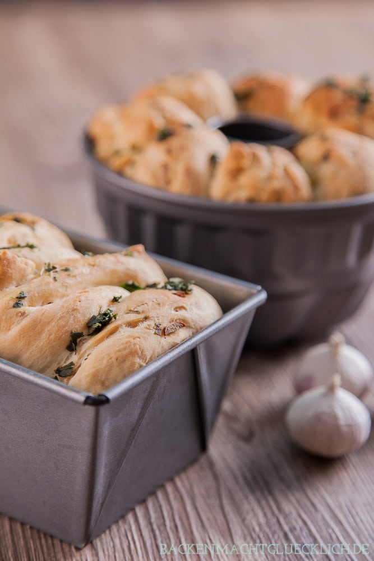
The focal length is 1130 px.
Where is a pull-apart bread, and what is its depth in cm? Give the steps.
Location: (135, 125)
Edges: (93, 140), (188, 107)
Size in pixels = sqrt((188 - 93)^2 + (140 - 107)^2) = 101 px
True size ≈ 6.9 cm
Distance = focal length * true size / size in pixels = 1130 * 6.9 / 101 = 77.2 cm
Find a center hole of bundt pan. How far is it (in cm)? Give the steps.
Location: (257, 130)
Edges: (208, 123), (300, 137)
Size in pixels = sqrt((300 - 208)^2 + (137 - 123)^2) = 93 px
True size ≈ 6.6 cm
Distance = focal length * true size / size in pixels = 1130 * 6.6 / 93 = 80.2 cm
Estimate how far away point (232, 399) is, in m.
0.720
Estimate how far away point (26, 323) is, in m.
0.585
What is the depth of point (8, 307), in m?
0.594
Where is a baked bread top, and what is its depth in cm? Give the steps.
Location: (179, 160)
Edges: (121, 173), (228, 148)
Size in pixels = sqrt((228 - 121)^2 + (173 - 148)^2) = 110 px
True size ≈ 7.1 cm
Distance = focal length * true size / size in pixels = 1130 * 7.1 / 110 = 72.9 cm
